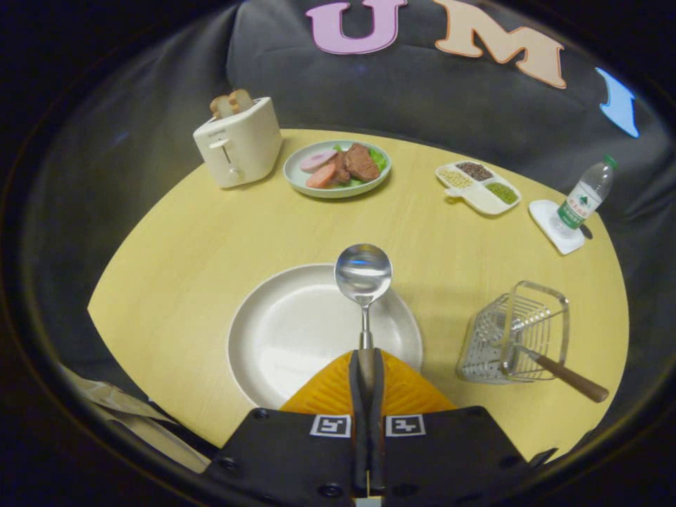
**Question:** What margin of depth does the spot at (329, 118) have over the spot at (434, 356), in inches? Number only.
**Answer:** 15.9

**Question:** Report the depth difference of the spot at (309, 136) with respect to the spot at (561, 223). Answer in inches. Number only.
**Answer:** 12.4

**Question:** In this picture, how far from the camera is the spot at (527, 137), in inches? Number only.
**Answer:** 14.6

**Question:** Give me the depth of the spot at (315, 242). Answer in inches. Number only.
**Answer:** 13.5

